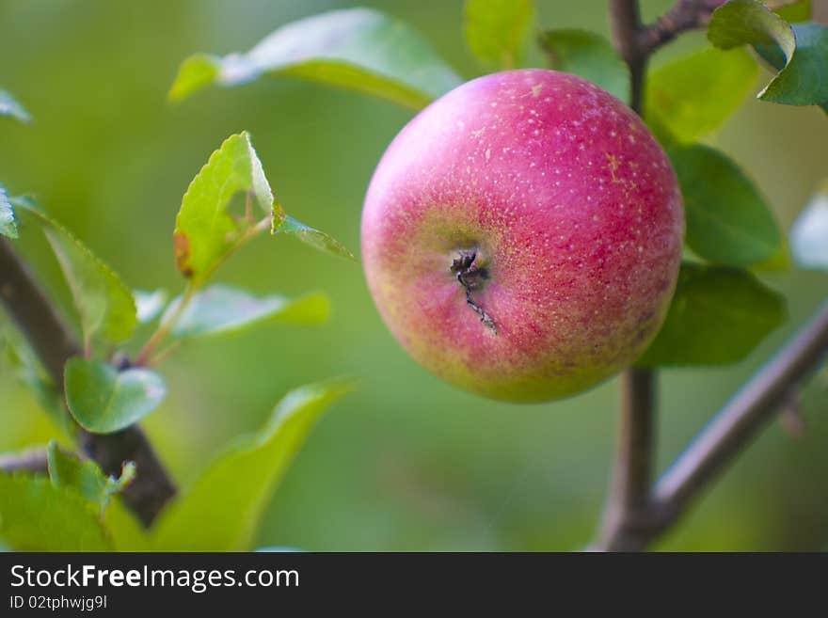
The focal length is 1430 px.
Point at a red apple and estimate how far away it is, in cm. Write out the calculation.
Pixel: (525, 236)
Edge pixels: (497, 397), (553, 72)
Size in pixels = sqrt((553 - 497)**2 + (397 - 72)**2) = 330 px
Physical size ~ 6.7 cm
Depth = focal length * physical size / size in pixels = 1430 * 6.7 / 330 = 29.0 cm
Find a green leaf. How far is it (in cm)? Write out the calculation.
Pixel: (333, 59)
Edge pixels: (183, 62), (440, 59)
Size in pixels = sqrt((440 - 183)**2 + (62 - 59)**2) = 257 px
Physical size ~ 6.5 cm
Depth = focal length * physical size / size in pixels = 1430 * 6.5 / 257 = 36.2 cm
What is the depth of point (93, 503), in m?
0.30
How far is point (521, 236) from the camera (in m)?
0.29
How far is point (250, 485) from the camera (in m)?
0.36
